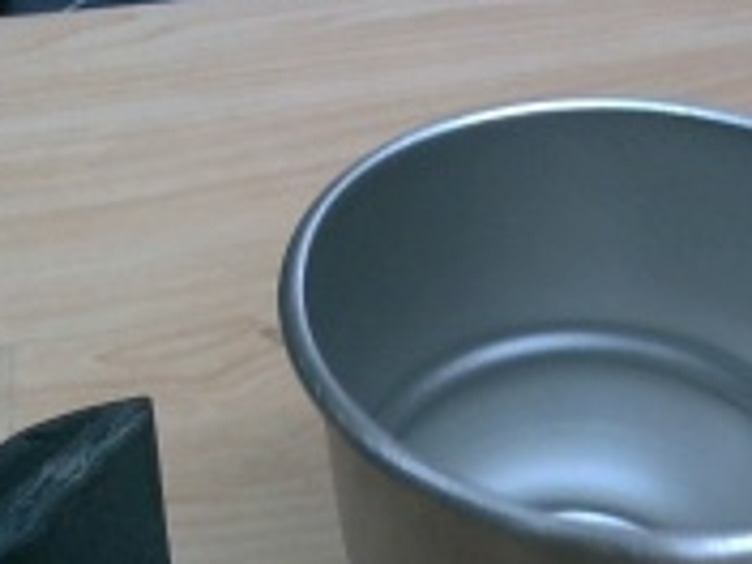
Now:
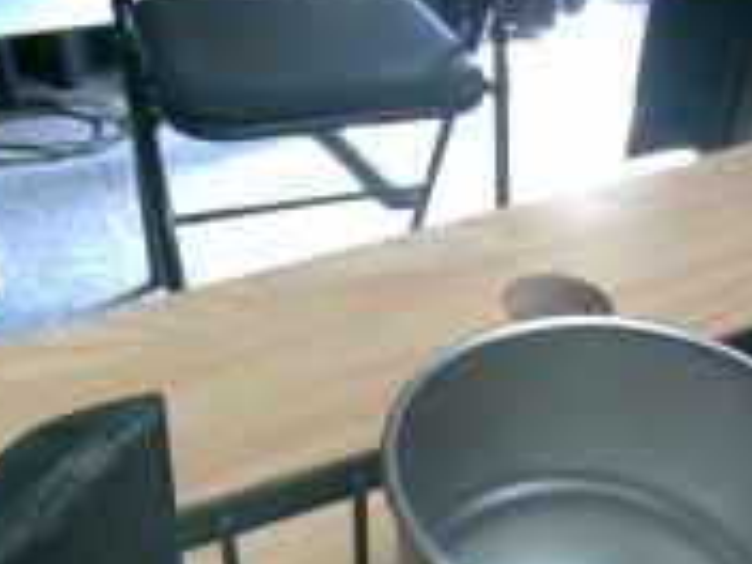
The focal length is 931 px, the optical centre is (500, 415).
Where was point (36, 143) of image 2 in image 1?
out of view
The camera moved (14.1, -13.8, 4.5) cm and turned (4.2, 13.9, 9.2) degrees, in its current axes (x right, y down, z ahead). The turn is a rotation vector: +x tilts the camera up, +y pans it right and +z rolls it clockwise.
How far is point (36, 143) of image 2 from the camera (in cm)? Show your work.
In image 1: out of view, so can't triangulate
Depth by eye ~ 176.0 cm
